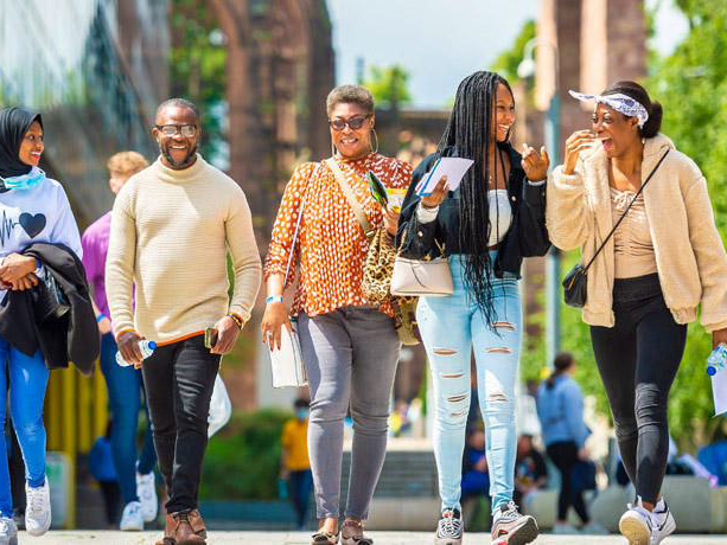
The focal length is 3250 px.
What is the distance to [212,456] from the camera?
67093 mm

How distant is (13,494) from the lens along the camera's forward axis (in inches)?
733

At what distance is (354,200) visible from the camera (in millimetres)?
14966

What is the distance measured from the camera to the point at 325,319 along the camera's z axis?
14841 millimetres

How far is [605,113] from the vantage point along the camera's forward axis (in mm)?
14398

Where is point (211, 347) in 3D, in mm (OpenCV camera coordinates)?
(-680, 338, 14572)

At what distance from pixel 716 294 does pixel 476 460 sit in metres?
18.4

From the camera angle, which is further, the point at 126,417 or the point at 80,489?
the point at 80,489

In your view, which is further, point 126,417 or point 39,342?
point 126,417

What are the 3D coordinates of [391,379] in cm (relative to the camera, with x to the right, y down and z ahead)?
(13, 50, 1507)

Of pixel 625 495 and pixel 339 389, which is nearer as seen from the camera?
pixel 339 389

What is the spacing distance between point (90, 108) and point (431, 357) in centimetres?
3912

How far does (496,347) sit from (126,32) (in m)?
51.8

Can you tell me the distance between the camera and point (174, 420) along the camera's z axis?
14995mm

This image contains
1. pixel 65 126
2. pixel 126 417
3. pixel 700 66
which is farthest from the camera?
pixel 700 66

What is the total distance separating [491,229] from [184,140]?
159cm

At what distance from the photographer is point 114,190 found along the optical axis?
61.5 feet

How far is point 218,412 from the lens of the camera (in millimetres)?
17716

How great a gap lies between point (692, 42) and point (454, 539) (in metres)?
40.3

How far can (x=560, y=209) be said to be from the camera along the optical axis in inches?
559

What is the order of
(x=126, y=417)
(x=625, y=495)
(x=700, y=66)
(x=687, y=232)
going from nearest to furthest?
(x=687, y=232), (x=126, y=417), (x=625, y=495), (x=700, y=66)

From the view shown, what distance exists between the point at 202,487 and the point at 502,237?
159ft

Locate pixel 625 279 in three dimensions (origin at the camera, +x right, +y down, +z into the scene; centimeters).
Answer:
(115, 3, 1432)
